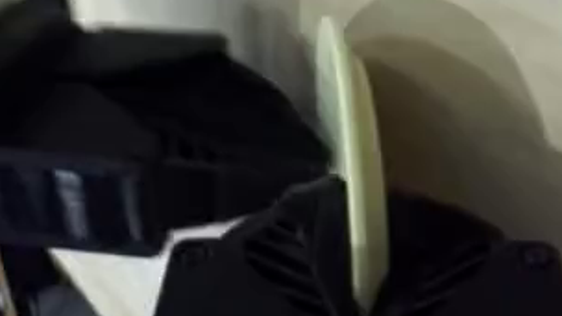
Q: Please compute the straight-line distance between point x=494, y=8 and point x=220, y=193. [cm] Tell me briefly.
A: approx 9.9 cm
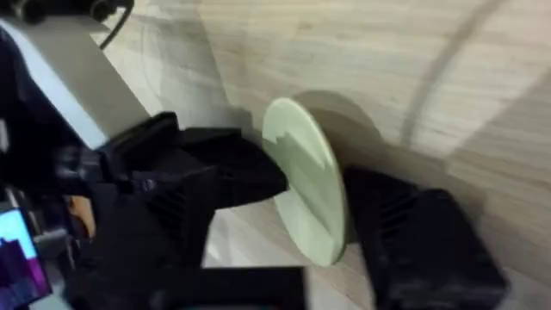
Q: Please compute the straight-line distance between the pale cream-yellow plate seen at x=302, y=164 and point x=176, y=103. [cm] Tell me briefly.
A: approx 21.3 cm
